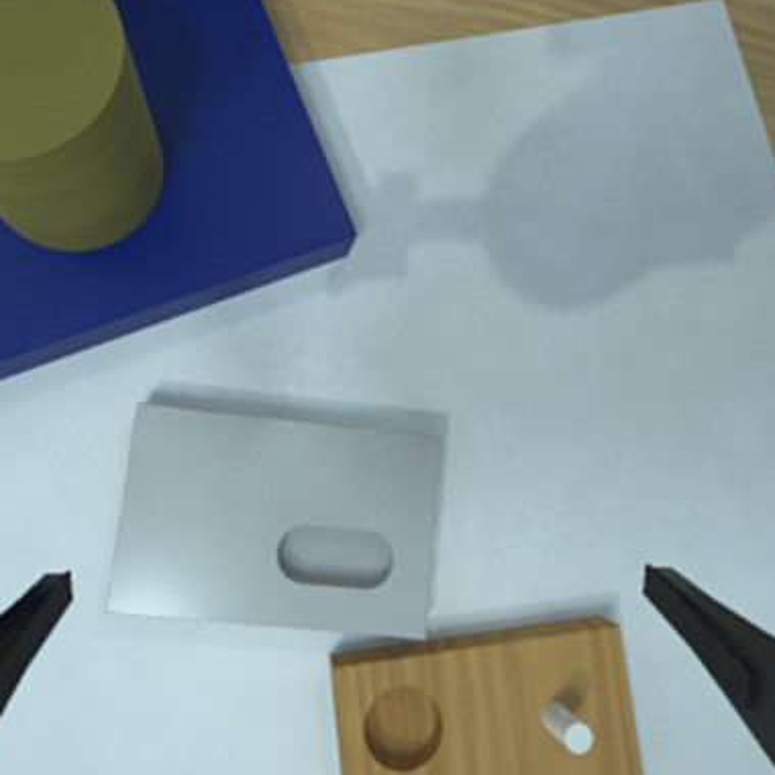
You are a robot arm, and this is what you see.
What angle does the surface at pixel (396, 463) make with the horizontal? 0°
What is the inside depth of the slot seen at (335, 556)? 0.8 centimetres
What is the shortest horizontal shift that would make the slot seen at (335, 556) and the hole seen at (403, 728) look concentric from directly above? 5.4 centimetres
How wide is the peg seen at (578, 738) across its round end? 0.8 centimetres
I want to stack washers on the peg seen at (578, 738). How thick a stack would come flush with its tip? 1.6 centimetres
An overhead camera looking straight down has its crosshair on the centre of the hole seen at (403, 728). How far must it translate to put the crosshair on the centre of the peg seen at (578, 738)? 4.7 centimetres
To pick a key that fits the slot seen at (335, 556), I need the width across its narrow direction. 1.8 centimetres
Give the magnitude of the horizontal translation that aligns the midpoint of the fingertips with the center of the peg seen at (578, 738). 9.9 centimetres
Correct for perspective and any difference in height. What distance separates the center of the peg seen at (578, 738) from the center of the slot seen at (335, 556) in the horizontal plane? 8.4 centimetres
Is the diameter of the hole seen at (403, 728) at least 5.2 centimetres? No
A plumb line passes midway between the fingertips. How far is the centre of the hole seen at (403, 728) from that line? 7.0 centimetres
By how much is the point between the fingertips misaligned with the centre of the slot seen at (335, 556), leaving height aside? 1.6 centimetres
